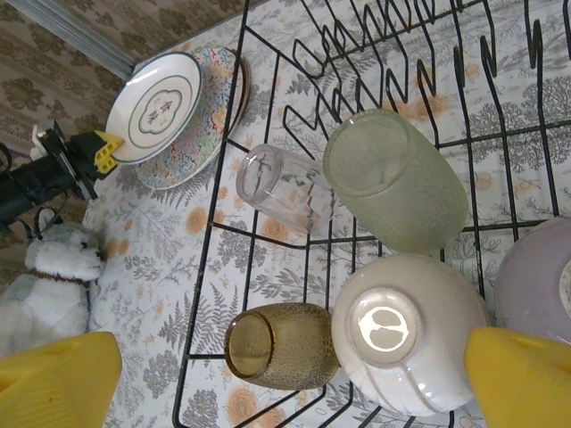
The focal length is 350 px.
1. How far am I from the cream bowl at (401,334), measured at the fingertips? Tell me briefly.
roughly 14.2 cm
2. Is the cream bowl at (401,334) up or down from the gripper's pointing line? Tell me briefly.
It's down.
